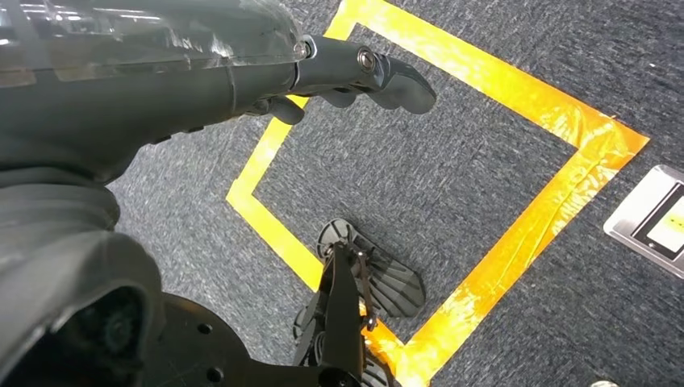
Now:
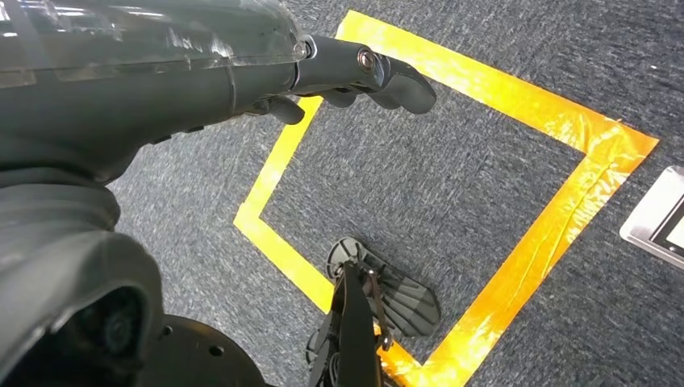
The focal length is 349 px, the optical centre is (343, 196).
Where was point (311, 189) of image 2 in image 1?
[305, 168]
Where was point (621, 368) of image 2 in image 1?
[592, 354]
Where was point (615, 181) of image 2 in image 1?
[604, 176]
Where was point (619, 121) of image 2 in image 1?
[613, 117]
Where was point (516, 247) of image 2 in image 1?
[503, 236]
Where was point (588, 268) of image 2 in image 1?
[570, 260]
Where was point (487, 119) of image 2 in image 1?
[484, 108]
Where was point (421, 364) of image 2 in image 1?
[404, 343]
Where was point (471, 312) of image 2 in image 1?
[455, 296]
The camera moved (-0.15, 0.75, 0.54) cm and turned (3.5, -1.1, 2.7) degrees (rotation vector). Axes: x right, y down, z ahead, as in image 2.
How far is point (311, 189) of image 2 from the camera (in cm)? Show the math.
Match in image 1: (305, 168)
Lens distortion: small
Without the rotation = (305, 168) rotated by (-3.5, 1.1, -2.7) degrees = (311, 191)
Shift in y = 191 - 189 = 2 px, too small to triangulate
Depth by eye ≈ 100.2 cm
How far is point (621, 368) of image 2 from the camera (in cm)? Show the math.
Match in image 1: (592, 354)
Lens distortion: small
Without the rotation = (592, 354) rotated by (-3.5, 1.1, -2.7) degrees = (618, 370)
Shift in x = 618 - 621 = -3 px, too small to triangulate
Depth by eye ≈ 65.2 cm
